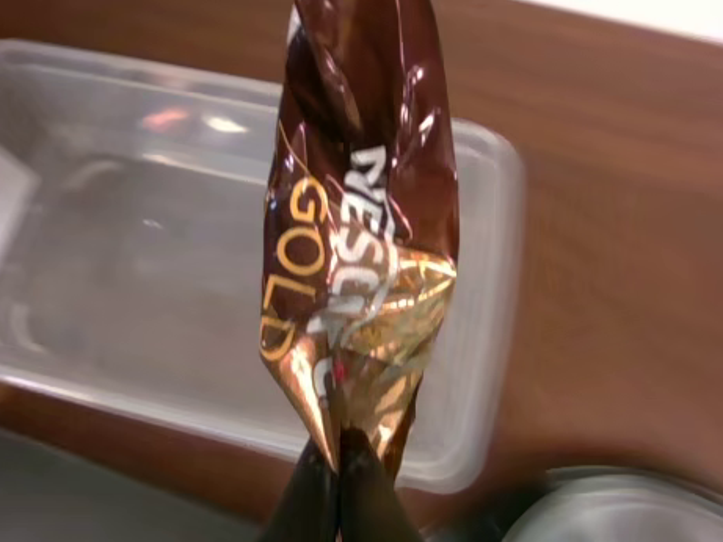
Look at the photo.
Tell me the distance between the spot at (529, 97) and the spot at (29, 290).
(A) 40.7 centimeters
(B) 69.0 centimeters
(A)
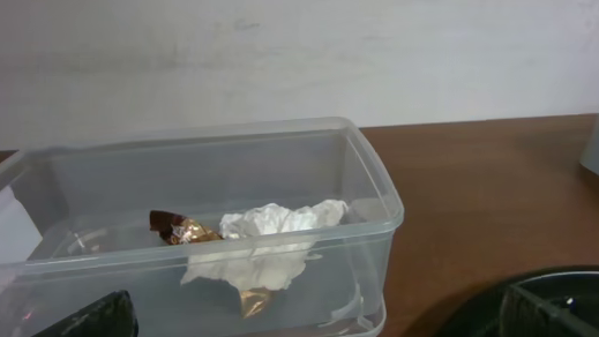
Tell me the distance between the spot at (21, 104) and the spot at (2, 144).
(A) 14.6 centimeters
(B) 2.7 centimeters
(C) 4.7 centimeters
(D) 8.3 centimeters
(D)
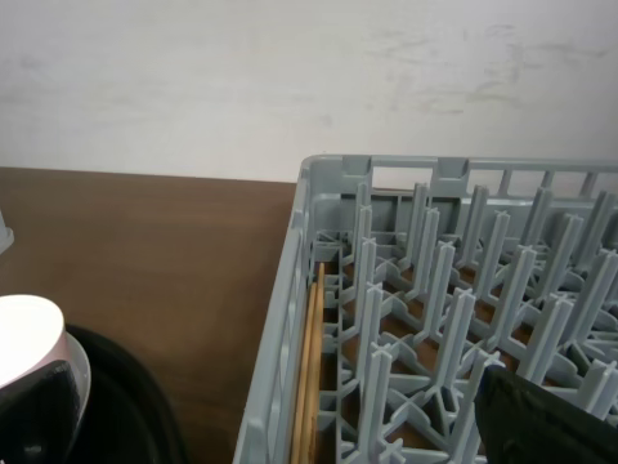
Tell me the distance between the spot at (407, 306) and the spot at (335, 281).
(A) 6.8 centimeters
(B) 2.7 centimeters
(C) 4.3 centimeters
(A)
